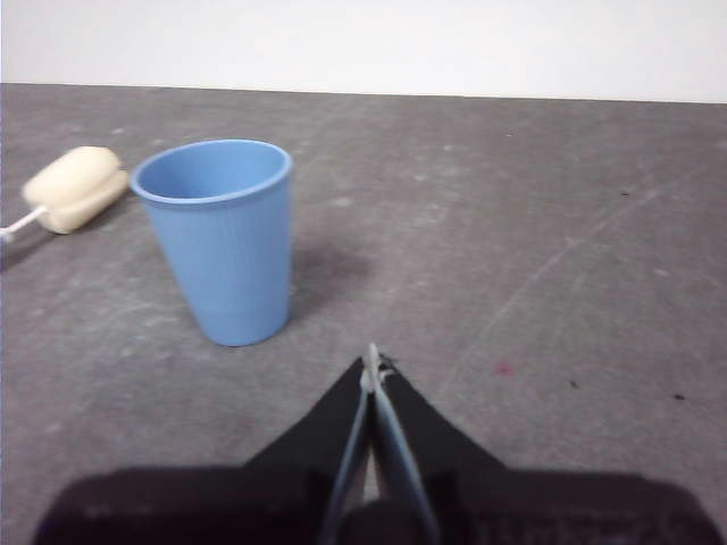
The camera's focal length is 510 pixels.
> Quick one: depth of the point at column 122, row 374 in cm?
30.2
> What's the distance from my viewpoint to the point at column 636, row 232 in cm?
40.5
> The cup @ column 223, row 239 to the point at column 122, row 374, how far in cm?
11.4
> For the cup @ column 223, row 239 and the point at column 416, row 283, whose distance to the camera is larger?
point at column 416, row 283
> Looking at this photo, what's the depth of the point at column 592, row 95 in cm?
67.3
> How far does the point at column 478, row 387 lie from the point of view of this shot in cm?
28.2
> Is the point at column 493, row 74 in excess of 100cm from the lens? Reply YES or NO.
NO
